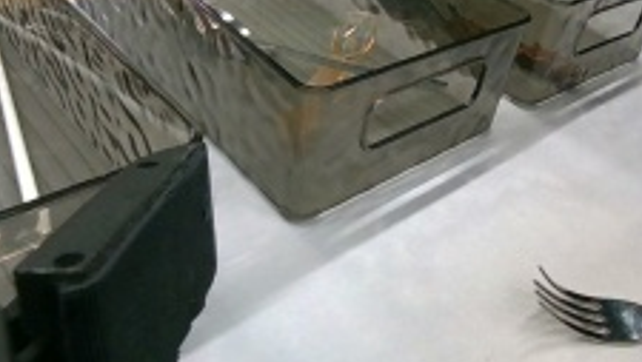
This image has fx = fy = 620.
<question>Pixel 589,178 and the fork at 606,314: which of them is farther from the lens?</question>
<answer>Pixel 589,178.</answer>
<question>In this photo, does pixel 275,129 lie less than 100 mm from the point the shot was taken from? True or false?</question>
<answer>False.</answer>
<question>Pixel 7,169 is how far from the camera (mm)?</question>
<answer>301 mm.</answer>
<question>When you look at this picture and think about how far things are from the camera, which would you say is nearer, pixel 535,18 or pixel 363,354?</question>
<answer>Pixel 363,354.</answer>
<question>What is the true 3D distance from pixel 549,12 to pixel 535,18 (mm)?</question>
<answer>11 mm.</answer>
<question>So how far away from us is pixel 98,312 in this picture (mm)?</question>
<answer>72 mm.</answer>
